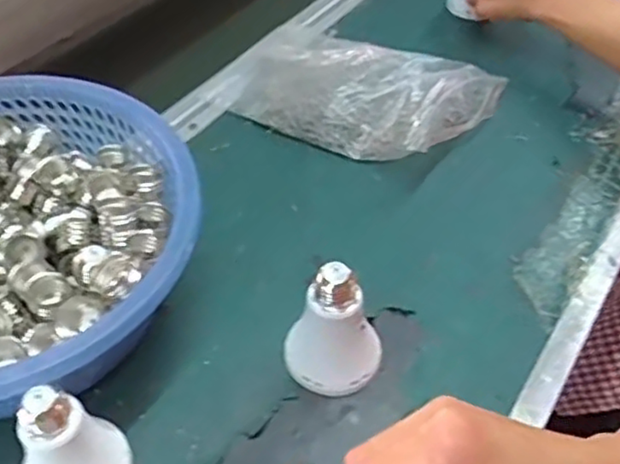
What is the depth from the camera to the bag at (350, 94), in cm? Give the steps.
Opposite edges: (252, 60), (492, 113)
Actual size across the view ≈ 24.4 cm
Size in the image = √((492 − 252)² + (113 − 60)²) = 246 px
Focal length ≈ 660 px
Depth = focal length × actual size / size in the image = 660 × 24.4 / 246 = 65.5 cm
